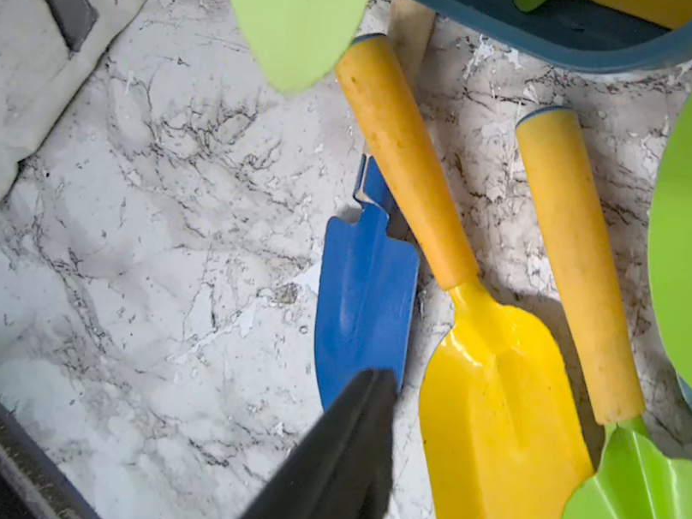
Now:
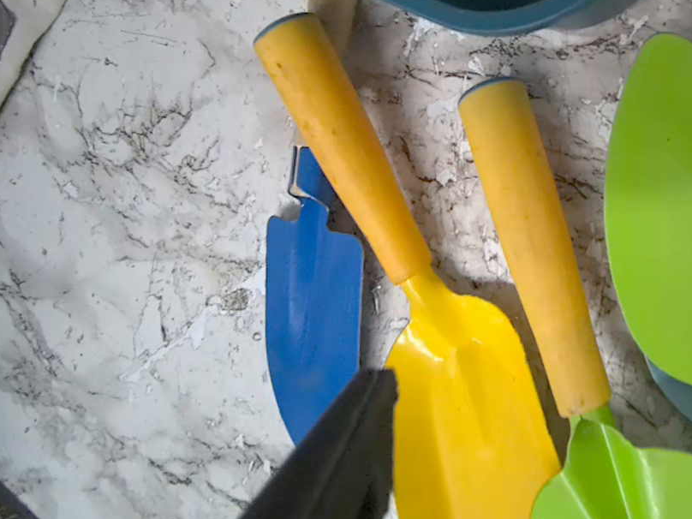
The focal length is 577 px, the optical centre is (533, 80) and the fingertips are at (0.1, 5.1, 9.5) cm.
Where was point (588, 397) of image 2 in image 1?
[625, 407]
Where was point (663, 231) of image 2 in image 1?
out of view
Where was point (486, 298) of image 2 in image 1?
[528, 309]
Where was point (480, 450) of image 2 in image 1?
[513, 452]
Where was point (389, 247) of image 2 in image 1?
[441, 255]
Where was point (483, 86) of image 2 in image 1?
[540, 113]
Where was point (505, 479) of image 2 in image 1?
[536, 481]
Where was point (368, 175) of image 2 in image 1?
[427, 187]
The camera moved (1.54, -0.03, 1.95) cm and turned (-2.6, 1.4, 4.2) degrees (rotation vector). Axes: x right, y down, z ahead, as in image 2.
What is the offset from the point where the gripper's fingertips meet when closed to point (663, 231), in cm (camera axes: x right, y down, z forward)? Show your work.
Match in image 1: out of view, so can't triangulate
Estimated depth ≈ 17.6 cm
Right of the camera ≈ 4.0 cm
Down from the camera ≈ 4.3 cm
Offset = (right, down, depth) - fingertips = (4.0, 4.3, 17.6) - (0.1, 5.1, 9.5) = (3.9, -0.8, 8.1) cm
Between the fingers? no
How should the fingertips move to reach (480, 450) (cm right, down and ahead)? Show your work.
Match in image 1: (513, 452)
Lens distortion: small
Corrected for the turn = (513, 452) rotated by (2.6, -1.4, -4.2) degrees = (525, 417)
Shift in x = 525 - 480 = 45 px
Pixels from centre = 525 - 533 = -8 px
Depth = (focal length * move right - pixels from centre * move ahead) / shift = (577 * 1.54 - (-8) * 1.95) / 45 = (888.58 - (-15.6)) / 45 = 904.18 / 45 = 20.1 cm
Right of the camera ≈ -1.9 cm
Down from the camera ≈ 12.0 cm
Offset = (right, down, depth) - fingertips = (-1.9, 12.0, 20.1) - (0.1, 5.1, 9.5) = (-2.0, 6.9, 10.6) cm
Between the fingers? no
